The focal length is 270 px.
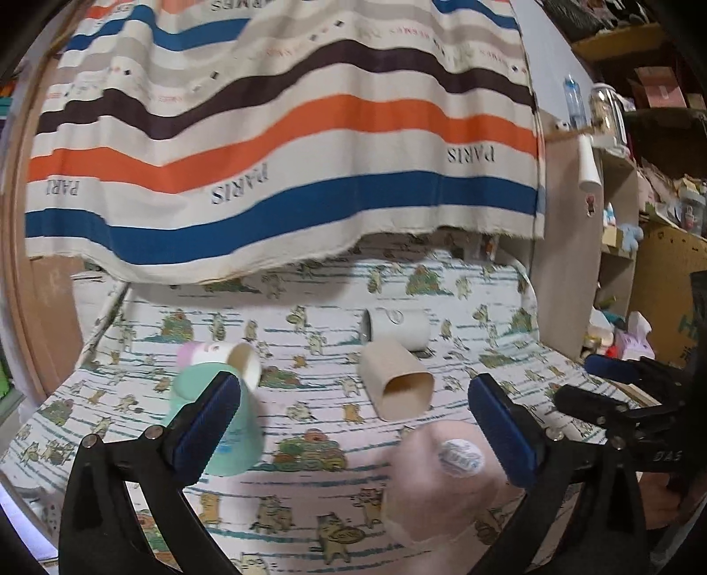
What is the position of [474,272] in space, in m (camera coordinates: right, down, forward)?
(0.272, -0.051, 0.559)

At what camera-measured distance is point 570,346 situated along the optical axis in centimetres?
44.6

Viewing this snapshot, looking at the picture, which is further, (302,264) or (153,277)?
(302,264)

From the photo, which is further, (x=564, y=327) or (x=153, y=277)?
(x=564, y=327)

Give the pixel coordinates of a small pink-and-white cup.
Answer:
(221,358)

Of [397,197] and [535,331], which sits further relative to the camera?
[535,331]

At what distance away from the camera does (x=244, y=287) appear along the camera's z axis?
478 millimetres

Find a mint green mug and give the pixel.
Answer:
(242,435)

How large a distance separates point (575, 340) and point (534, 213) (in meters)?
0.299

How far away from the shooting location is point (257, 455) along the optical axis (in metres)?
0.227

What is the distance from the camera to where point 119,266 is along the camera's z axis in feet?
1.172

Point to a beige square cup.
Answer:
(396,385)

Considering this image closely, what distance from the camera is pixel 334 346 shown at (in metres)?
0.496

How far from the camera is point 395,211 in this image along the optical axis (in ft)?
1.493

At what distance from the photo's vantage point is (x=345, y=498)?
0.195 m

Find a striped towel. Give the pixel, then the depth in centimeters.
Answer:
(283, 177), 36.4 centimeters

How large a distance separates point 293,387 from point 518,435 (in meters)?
0.345

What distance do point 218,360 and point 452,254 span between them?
1.860 feet

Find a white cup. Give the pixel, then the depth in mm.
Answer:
(398,327), 449 mm

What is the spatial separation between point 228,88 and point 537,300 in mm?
803

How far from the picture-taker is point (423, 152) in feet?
1.361

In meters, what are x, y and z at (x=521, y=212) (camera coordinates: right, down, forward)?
(0.365, -0.180, 0.483)

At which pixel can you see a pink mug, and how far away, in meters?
(442, 482), 0.129 meters
